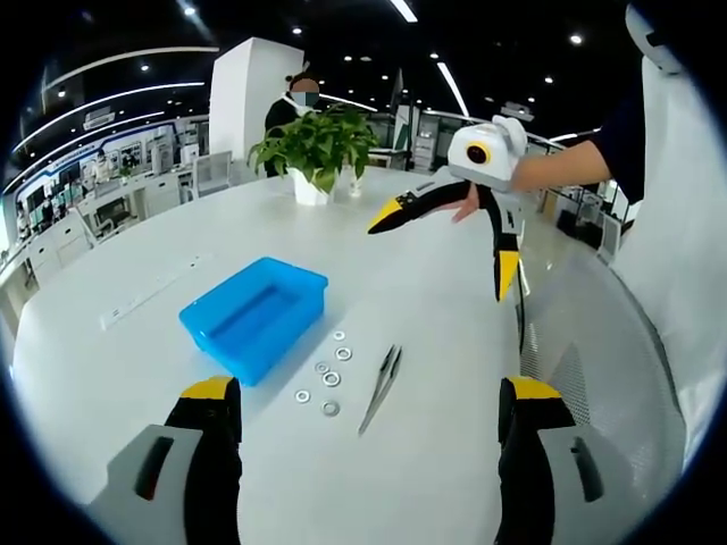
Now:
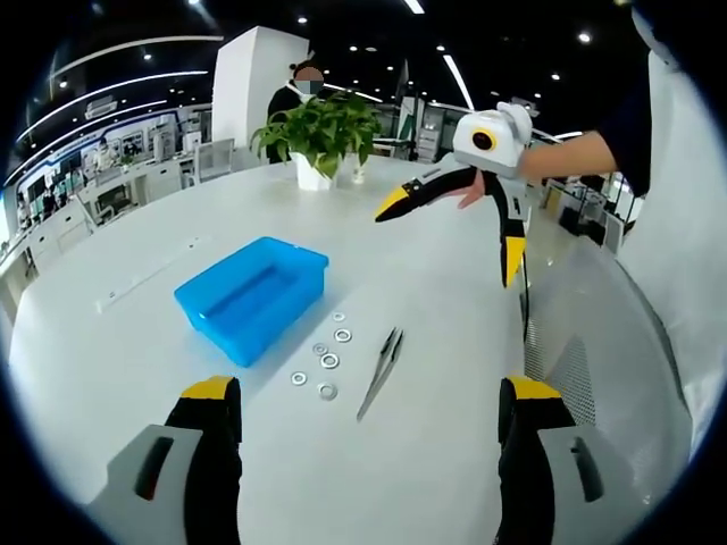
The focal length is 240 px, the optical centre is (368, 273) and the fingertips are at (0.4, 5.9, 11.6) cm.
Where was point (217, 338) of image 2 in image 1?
[222, 359]
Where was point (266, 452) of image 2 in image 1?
[271, 465]
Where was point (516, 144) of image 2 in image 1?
[510, 158]
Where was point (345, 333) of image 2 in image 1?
[346, 351]
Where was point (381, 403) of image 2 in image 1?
[382, 418]
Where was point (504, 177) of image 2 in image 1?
[498, 191]
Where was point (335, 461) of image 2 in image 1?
[339, 474]
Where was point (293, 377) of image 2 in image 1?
[297, 395]
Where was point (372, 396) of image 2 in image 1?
[372, 412]
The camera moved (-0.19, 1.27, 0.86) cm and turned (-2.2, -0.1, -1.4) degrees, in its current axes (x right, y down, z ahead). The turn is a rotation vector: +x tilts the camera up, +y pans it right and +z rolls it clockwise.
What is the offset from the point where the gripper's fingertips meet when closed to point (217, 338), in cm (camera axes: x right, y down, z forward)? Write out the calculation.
Match in image 1: (222, 359)
Lens distortion: too large to triangulate
Depth ~ 18.9 cm
Right of the camera ~ -14.3 cm
Down from the camera ~ 6.2 cm
Offset = (right, down, depth) - fingertips = (-14.3, 6.2, 18.9) - (0.4, 5.9, 11.6) = (-14.7, 0.3, 7.3) cm
Would closing now pinch that exact spot? no
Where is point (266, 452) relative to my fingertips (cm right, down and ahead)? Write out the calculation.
Match in image 1: (271, 465)
Lens distortion: too large to triangulate
Depth ~ 14.2 cm
Right of the camera ~ -8.3 cm
Down from the camera ~ 14.6 cm
Offset = (right, down, depth) - fingertips = (-8.3, 14.6, 14.2) - (0.4, 5.9, 11.6) = (-8.7, 8.7, 2.6) cm
Would closing now pinch that exact spot? no
